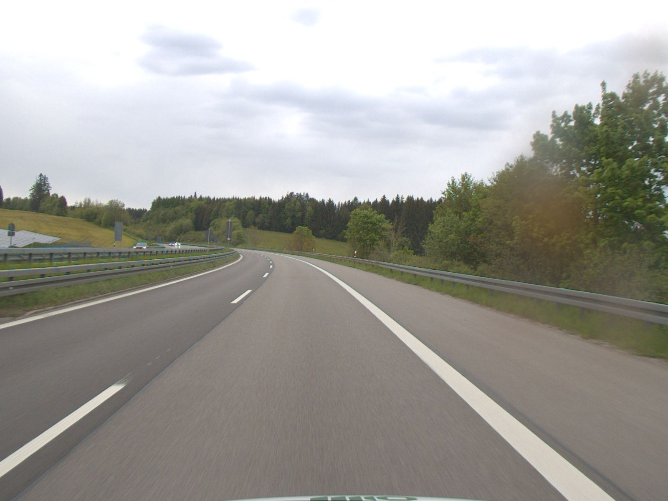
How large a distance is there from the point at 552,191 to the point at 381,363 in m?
24.9

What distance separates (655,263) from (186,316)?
23.0 meters

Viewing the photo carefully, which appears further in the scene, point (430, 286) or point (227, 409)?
point (430, 286)

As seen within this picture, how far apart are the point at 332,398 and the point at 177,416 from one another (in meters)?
1.63

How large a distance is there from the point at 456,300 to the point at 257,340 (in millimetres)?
11147

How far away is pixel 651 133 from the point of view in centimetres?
3000

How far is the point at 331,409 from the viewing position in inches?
258

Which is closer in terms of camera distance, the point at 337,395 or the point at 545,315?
the point at 337,395

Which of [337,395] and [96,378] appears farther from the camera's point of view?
[96,378]

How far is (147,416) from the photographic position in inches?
245

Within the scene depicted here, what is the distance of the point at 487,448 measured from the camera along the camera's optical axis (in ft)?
17.6

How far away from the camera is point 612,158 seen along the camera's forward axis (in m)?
31.6

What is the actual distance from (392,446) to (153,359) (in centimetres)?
502

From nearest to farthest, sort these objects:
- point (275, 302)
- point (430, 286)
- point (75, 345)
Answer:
1. point (75, 345)
2. point (275, 302)
3. point (430, 286)

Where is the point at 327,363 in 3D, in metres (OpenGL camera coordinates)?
(-0.08, -1.46, -9.12)

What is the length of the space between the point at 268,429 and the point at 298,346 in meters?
4.93

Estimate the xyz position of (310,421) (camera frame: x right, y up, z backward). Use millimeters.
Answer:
(-211, -1458, -6039)

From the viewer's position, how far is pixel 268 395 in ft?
23.3

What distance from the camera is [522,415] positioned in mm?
6373

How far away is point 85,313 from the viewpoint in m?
16.1

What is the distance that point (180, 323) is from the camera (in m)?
14.0

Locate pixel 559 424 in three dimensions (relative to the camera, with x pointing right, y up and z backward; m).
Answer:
(2.02, -1.49, -6.07)

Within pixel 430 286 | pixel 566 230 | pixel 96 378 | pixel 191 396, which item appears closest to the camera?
pixel 191 396
